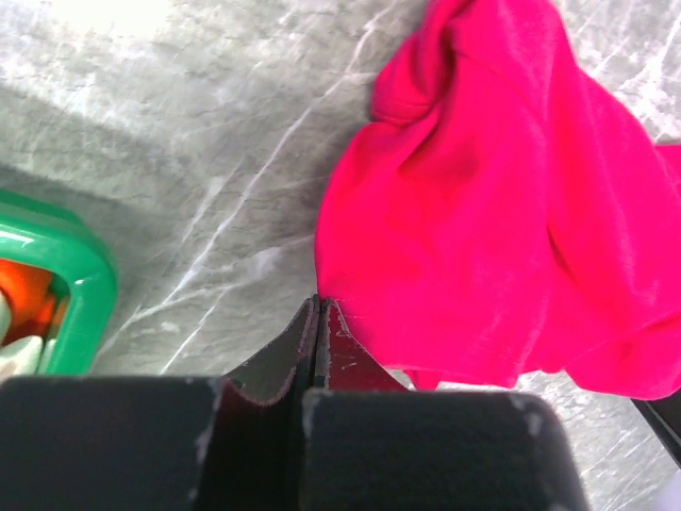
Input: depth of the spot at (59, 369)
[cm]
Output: 12.6 cm
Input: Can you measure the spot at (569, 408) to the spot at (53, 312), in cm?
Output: 42.1 cm
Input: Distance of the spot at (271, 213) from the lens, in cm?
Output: 19.8 cm
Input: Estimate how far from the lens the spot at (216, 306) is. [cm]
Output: 20.7 cm
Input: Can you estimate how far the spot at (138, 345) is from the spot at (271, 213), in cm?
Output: 9.0 cm
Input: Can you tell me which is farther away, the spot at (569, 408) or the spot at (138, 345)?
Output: the spot at (569, 408)
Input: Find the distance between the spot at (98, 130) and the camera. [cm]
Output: 15.8 cm
